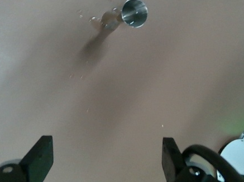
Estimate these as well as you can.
(1) Should the end effector go left or right so it's aligned with the small metal measuring cup located at (133, 13)?
Solution: right
(2) gripper pushed 5.7 inches where it points... still short of the small metal measuring cup located at (133, 13)? (Y/N)
Solution: Y
